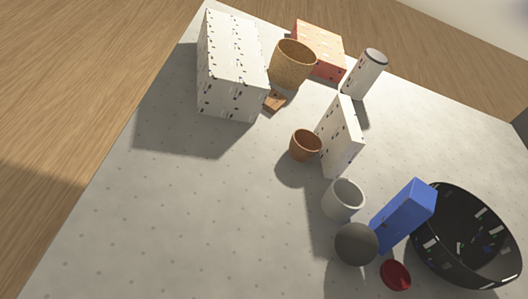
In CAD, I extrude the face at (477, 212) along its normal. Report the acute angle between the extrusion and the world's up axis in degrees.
82
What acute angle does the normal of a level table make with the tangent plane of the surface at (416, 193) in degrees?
90
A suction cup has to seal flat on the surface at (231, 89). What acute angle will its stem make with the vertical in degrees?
90
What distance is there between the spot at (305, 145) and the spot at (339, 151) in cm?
9
